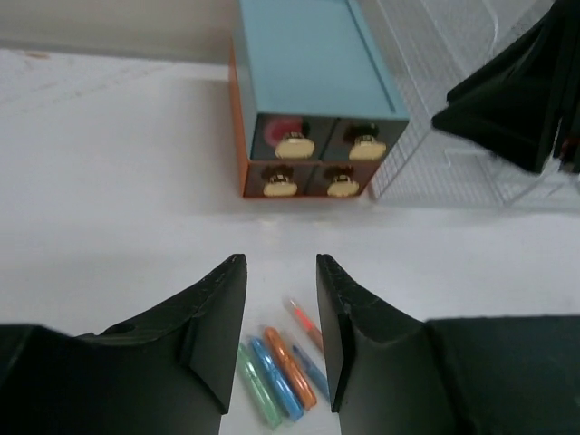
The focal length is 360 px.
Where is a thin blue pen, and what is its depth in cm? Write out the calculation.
Location: (288, 401)
Opposite edges: (251, 338), (299, 418)
Apparent size = sqrt((299 - 251)^2 + (418 - 338)^2) = 93 px
True size: about 8.4 cm
Distance = focal length * true size / apparent size = 360 * 8.4 / 93 = 32.5 cm
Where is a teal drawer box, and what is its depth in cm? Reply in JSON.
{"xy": [317, 85], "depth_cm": 36.4}
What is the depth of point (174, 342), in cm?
6.5
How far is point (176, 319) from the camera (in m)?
0.08
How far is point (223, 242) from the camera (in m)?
0.41
